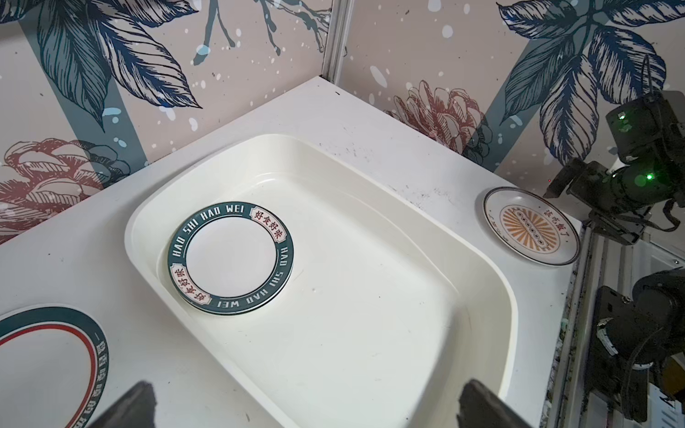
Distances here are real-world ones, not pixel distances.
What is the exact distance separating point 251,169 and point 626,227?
599 millimetres

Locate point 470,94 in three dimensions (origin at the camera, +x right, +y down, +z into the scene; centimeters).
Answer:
(28.5, -25.5, 74.8)

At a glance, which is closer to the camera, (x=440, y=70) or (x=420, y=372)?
(x=420, y=372)

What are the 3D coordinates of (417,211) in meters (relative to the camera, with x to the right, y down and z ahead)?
(0.108, -0.004, 0.483)

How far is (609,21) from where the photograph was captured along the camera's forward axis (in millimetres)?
567

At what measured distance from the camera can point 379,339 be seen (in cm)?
43.8

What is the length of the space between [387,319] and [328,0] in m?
0.715

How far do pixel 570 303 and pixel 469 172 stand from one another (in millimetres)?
296

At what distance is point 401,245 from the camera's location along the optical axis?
0.522 metres

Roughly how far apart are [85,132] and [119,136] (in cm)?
5.3

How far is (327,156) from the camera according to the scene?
521mm

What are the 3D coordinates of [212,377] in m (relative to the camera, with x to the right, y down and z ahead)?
(-0.160, 0.186, 0.360)

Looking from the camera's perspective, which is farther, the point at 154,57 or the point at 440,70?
the point at 440,70

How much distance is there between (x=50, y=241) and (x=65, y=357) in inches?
7.09

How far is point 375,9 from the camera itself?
0.761m

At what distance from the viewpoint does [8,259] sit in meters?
0.378

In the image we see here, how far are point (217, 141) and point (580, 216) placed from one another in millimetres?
806

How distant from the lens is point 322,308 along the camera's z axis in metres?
0.446

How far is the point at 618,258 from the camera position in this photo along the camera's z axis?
656 millimetres

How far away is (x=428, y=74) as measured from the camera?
0.773 meters

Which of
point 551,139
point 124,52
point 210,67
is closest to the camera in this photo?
point 124,52

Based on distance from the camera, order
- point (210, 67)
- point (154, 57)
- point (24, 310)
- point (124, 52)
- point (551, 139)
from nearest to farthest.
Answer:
point (24, 310)
point (124, 52)
point (154, 57)
point (210, 67)
point (551, 139)

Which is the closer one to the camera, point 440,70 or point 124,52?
point 124,52
